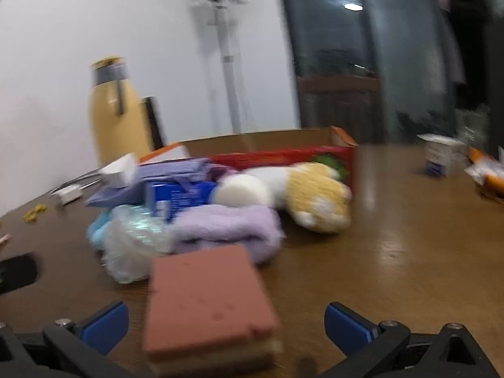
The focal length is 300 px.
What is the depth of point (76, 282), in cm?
27.3
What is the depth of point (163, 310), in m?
0.163
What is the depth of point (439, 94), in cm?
159.6
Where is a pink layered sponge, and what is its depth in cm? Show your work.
Pixel: (211, 306)
Edges: (144, 324), (270, 300)
Size in the image = √((270 - 144)² + (324 - 300)²) = 128 px
Actual size ≈ 7.0 cm
Distance from the camera = focal length × actual size / size in the image = 300 × 7.0 / 128 = 16.4 cm
